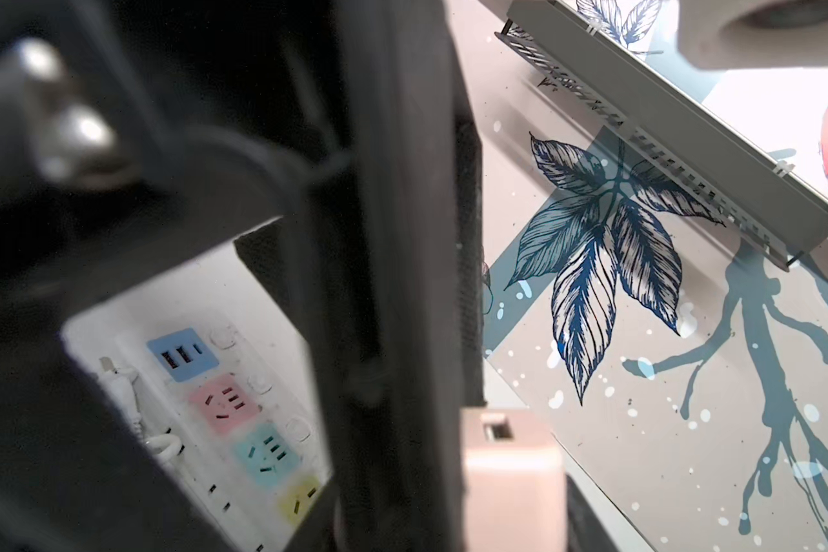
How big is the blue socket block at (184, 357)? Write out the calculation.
Real span ≈ 3.3 cm
Edge pixels: (173, 333), (193, 377)
Apparent span = √((193 - 173)² + (377 - 333)²) = 48 px
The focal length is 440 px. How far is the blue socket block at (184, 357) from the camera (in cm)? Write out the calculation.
Depth = focal length · real span / apparent span = 440 · 3.3 / 48 = 30.2 cm
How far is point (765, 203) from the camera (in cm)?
40.9
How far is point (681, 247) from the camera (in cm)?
58.8
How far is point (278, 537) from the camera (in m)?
0.24
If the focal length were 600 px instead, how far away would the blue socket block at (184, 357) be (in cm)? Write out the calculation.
Depth = focal length · real span / apparent span = 600 · 3.3 / 48 = 41.2 cm
